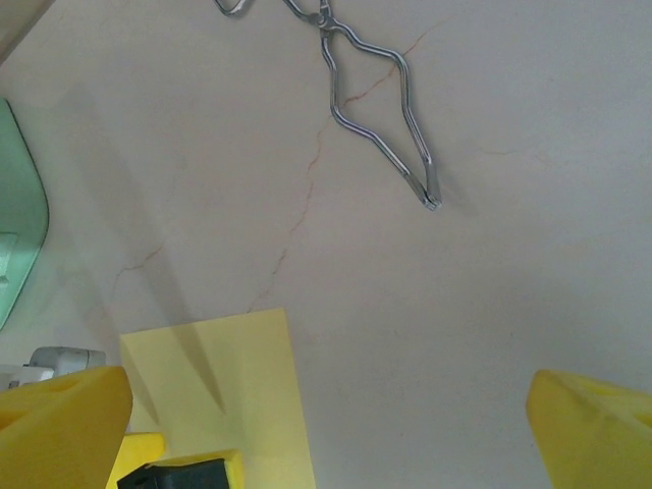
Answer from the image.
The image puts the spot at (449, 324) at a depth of 0.181 m.
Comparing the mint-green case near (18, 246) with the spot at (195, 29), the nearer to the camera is the spot at (195, 29).
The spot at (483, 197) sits 0.172 m from the camera.
